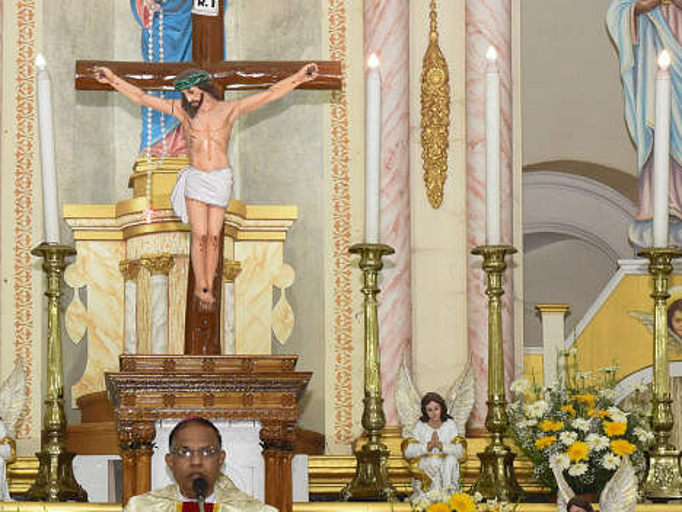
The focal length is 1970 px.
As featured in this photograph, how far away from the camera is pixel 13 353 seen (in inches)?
482

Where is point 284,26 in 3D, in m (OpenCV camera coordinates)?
(-0.38, -1.52, 13.17)

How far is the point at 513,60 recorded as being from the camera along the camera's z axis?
41.6ft

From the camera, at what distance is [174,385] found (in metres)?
8.12

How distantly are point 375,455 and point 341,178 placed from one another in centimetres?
376

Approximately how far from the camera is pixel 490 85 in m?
9.32

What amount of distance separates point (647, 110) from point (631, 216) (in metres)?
0.69

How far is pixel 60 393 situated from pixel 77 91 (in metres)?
4.03

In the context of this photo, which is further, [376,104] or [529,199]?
[529,199]

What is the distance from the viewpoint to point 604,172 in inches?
508

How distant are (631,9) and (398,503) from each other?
528cm

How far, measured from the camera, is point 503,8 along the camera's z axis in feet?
41.2

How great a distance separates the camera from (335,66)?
1089 cm

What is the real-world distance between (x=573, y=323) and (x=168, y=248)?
9.01 ft

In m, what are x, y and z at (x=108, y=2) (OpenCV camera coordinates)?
(-1.57, -1.71, 13.30)

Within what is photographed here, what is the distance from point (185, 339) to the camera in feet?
28.4

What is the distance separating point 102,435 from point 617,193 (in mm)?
3722

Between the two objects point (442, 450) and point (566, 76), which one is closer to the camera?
point (442, 450)

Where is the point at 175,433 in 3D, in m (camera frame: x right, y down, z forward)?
(-0.56, 0.61, 6.69)

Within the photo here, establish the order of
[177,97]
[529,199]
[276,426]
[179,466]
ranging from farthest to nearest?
[529,199] > [177,97] > [276,426] > [179,466]

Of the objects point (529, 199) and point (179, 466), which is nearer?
point (179, 466)

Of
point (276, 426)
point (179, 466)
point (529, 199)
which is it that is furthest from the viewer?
point (529, 199)

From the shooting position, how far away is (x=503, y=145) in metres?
12.4
